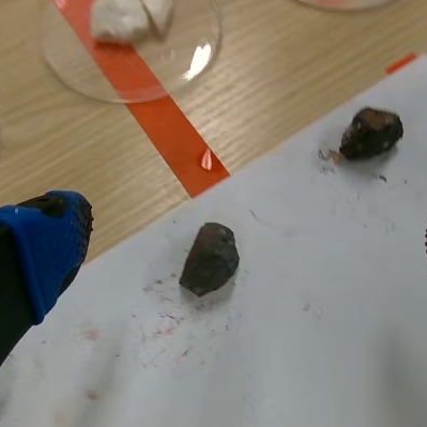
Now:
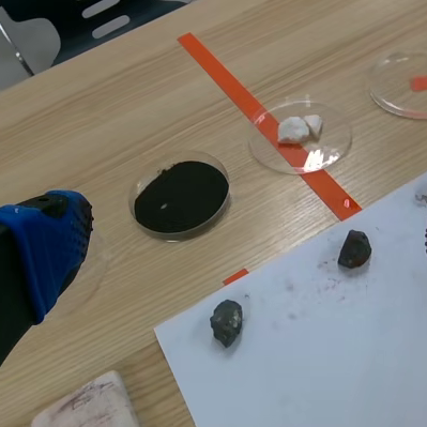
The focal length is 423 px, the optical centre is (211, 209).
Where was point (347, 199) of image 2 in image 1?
[206, 154]
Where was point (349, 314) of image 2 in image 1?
[194, 385]
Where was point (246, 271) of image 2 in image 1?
hidden
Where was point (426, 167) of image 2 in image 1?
[338, 98]
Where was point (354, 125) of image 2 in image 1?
[228, 14]
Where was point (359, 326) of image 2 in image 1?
[209, 410]
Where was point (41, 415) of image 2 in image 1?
out of view
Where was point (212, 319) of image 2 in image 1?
out of view
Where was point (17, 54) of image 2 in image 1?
out of view
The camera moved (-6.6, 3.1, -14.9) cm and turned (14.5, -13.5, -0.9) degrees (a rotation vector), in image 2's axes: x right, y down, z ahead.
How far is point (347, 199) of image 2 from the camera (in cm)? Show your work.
Same point in image 1: (206, 154)
Lens distortion: small
Corrected for the turn = (206, 154) rotated by (-14.5, 13.5, 0.9) degrees = (308, 263)
Disparity in y = 263 - 199 = 64 px
Pixels from centre = 263 - 209 = 54 px
Depth = (focal length * move down - pixels from centre * move ahead) / disparity = (423 * 3.1 - 54 * (-14.9)) / 64 = (1311.3 - (-804.6)) / 64 = 2115.9 / 64 = 33.1 cm
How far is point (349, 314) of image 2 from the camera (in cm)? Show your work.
Same point in image 1: (194, 385)
Lens distortion: small
Corrected for the turn = (194, 385) rotated by (-14.5, 13.5, 0.9) degrees = (296, 535)
Disparity in y = 535 - 314 = 221 px
Pixels from centre = 535 - 209 = 326 px
Depth = (focal length * move down - pixels from centre * move ahead) / disparity = (423 * 3.1 - 326 * (-14.9)) / 221 = (1311.3 - (-4857.4)) / 221 = 6168.7 / 221 = 27.9 cm
